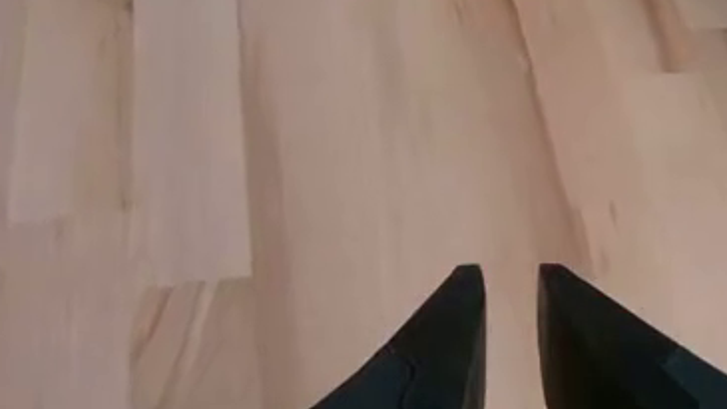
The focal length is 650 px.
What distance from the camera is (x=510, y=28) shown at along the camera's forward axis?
1.041ft

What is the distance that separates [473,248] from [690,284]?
9.9 cm

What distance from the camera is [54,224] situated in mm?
274

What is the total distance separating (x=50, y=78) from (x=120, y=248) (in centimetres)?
8.6

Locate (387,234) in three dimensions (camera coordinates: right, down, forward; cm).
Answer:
(1.1, 1.2, 27.5)

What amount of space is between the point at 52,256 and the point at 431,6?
20.1 cm

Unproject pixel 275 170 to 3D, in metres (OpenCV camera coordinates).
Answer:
(-0.036, -0.015, 0.285)

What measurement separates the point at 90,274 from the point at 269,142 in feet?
0.285

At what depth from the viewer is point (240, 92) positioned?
0.298 m

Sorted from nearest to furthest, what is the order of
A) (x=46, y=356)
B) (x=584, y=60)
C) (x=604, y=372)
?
1. (x=604, y=372)
2. (x=46, y=356)
3. (x=584, y=60)

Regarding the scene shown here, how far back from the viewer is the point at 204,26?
0.311 metres

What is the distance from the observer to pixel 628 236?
0.278 m

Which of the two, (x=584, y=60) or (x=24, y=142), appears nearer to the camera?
(x=24, y=142)

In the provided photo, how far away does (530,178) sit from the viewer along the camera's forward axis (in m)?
0.287

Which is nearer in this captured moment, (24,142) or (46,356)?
(46,356)

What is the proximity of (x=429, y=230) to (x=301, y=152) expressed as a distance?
0.215 feet

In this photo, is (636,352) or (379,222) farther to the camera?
(379,222)

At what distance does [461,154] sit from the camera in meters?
0.290

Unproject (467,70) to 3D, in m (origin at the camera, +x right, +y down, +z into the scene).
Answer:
(0.051, -0.065, 0.307)

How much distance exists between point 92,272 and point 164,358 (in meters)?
0.045

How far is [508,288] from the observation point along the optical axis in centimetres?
26.8

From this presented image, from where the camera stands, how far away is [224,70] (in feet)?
0.991

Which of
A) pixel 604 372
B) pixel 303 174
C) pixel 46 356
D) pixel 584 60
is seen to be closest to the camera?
pixel 604 372
